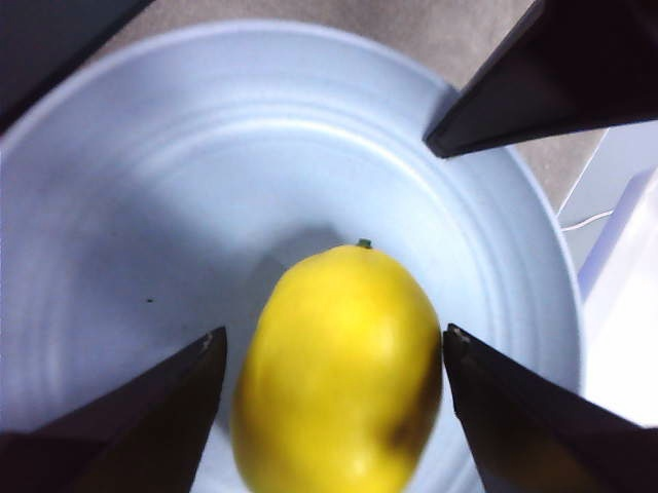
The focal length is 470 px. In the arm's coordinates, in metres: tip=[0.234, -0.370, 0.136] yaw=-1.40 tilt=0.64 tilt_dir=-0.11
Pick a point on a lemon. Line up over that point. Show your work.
Lemon: pixel (339, 371)
Where the gripper would land: (336, 341)
Offset right in the picture ~ -0.004 m
Offset up in the picture ~ -0.009 m
Picture right, in the arm's axes = (cos(yaw), sin(yaw)) = (cos(-1.40), sin(-1.40)) = (0.170, -0.985)
Picture up, in the arm's axes = (-sin(yaw), cos(yaw)) = (0.985, 0.170)
Move = offset right * picture right + offset up * picture up = -0.004 * (0.170, -0.985) + (-0.009) * (0.985, 0.170) = (-0.010, 0.002) m
Goal = tip + move = (0.234, -0.370) + (-0.010, 0.002) = (0.224, -0.368) m
Distance to move = sqrt((-0.010)**2 + 0.002**2) = 0.010 m
Lined up before the move (within 0.02 m)? 0.010 < 0.02, so yes
